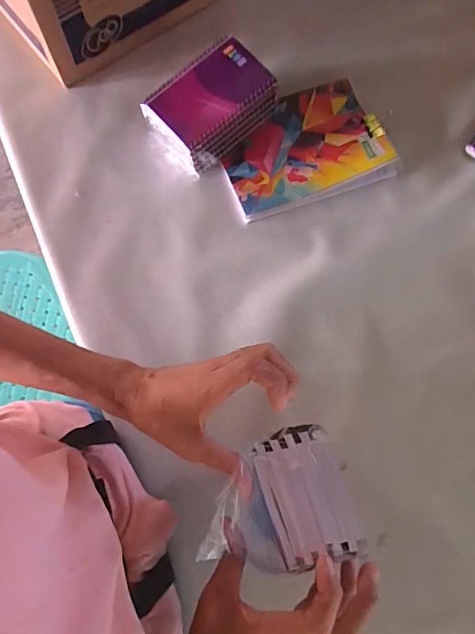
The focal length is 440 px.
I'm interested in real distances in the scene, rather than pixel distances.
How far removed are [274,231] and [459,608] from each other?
0.42 metres

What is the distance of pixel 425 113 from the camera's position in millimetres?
550

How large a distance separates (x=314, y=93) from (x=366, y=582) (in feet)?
1.71

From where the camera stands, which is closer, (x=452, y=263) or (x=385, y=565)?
(x=385, y=565)

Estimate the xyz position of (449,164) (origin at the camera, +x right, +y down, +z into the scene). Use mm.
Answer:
(257, -185, 537)

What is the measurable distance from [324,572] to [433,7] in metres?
0.70

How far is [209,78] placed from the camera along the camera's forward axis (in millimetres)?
499

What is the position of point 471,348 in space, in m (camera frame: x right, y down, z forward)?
(0.259, 0.034, 0.489)

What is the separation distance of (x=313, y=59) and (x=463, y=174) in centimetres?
24.5

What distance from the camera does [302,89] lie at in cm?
55.7

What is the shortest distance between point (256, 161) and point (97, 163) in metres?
0.19

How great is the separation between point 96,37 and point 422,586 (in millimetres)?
687

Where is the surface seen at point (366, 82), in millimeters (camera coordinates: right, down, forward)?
(163, -295, 558)

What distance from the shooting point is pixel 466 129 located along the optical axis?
1.792 ft

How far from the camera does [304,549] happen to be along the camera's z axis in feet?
1.04

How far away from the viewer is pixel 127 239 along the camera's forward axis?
520mm

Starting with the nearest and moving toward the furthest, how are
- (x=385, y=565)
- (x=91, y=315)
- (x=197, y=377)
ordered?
1. (x=197, y=377)
2. (x=385, y=565)
3. (x=91, y=315)

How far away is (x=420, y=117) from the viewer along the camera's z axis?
1.792 ft

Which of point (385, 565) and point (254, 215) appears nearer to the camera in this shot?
point (385, 565)

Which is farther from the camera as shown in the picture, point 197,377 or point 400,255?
point 400,255

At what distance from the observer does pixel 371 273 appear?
1.641 feet

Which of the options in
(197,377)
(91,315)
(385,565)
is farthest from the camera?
(91,315)

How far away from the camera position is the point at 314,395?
0.47 meters
